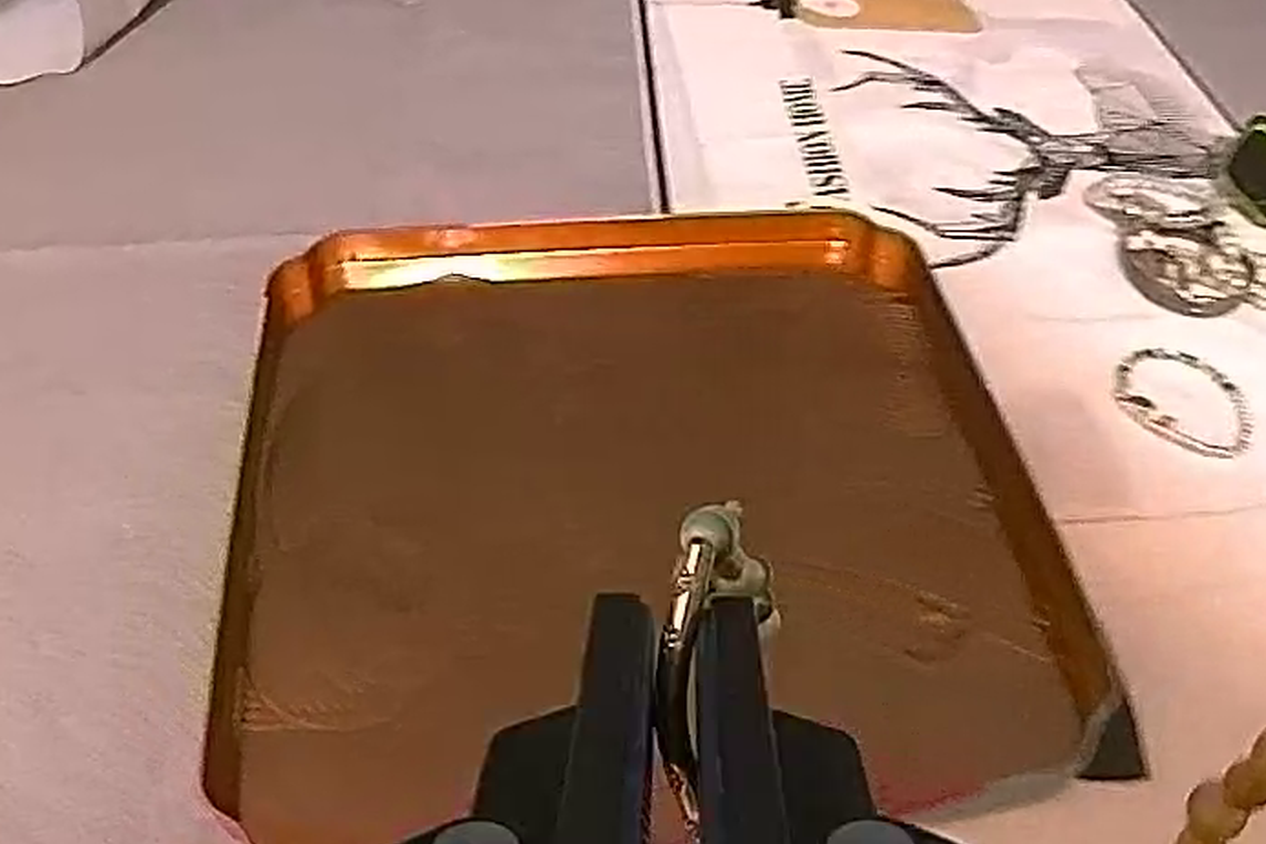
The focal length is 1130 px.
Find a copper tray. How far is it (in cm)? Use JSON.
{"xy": [486, 421], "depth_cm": 38.8}
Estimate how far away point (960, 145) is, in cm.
53.3
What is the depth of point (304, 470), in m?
0.37
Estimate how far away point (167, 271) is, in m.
0.44
